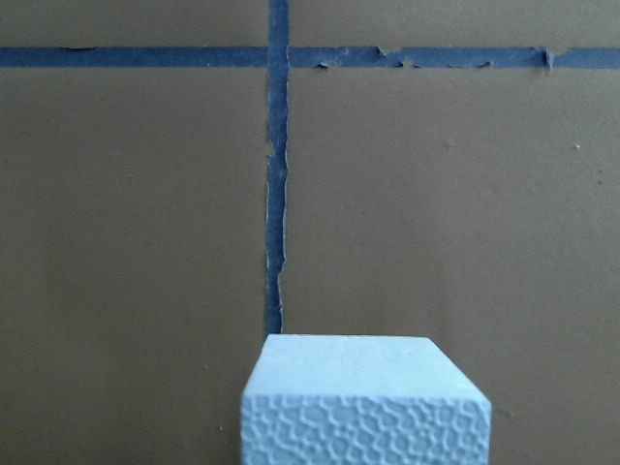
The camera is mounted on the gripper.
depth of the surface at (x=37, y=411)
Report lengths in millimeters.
I'd estimate 212 mm.
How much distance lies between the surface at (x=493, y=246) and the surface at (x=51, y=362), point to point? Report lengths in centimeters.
Approximately 21.6 cm.
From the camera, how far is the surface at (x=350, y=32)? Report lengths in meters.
About 0.214 m from the camera.
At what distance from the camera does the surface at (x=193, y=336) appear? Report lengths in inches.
It's 8.3 in away.
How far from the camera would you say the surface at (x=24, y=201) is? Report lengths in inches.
Maybe 8.4 in.
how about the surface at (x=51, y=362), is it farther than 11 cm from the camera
Yes
